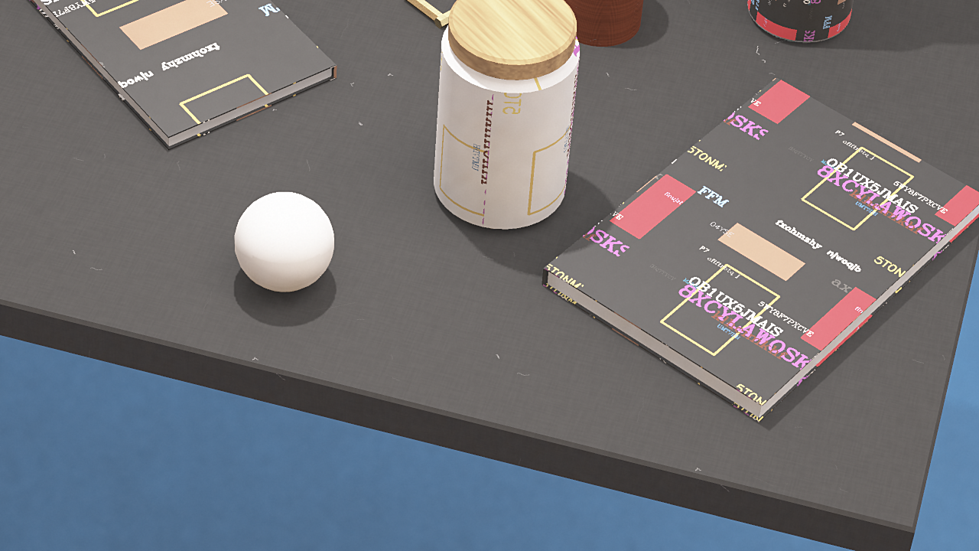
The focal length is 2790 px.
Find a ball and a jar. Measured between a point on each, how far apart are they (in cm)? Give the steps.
Ball: pixel (284, 242), depth ≈ 154.3 cm
Jar: pixel (505, 110), depth ≈ 155.4 cm
Difference across the image ≈ 14.3 cm
Depth difference = 155.4 - 154.3 = 1.1 cm
Straight-line distance = √(difference across the image² + depth difference²) = √(14.3² + 1.1²) = 14.3 cm
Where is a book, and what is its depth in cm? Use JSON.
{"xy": [764, 246], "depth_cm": 161.0}
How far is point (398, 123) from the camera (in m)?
1.688
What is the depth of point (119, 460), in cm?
264.6
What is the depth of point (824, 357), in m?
1.569
